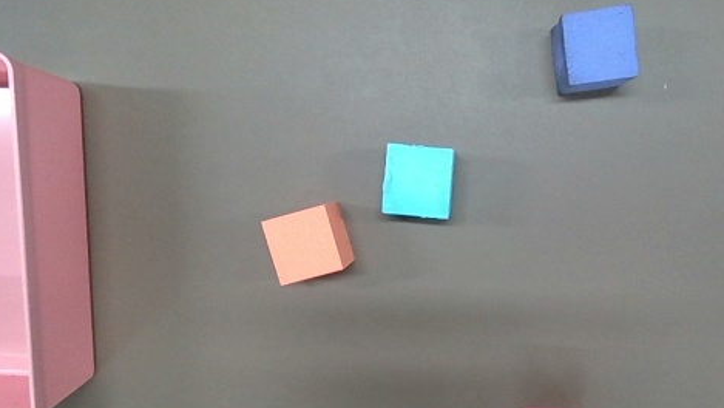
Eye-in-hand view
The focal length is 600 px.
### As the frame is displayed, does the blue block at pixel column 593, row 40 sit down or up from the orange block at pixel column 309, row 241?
Up

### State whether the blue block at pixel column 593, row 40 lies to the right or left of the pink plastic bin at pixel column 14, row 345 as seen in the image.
Right

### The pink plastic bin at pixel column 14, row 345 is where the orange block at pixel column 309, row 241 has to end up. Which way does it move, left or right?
Left

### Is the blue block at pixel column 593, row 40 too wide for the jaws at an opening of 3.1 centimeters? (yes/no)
Yes

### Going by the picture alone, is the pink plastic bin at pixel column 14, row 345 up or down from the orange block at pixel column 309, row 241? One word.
Down

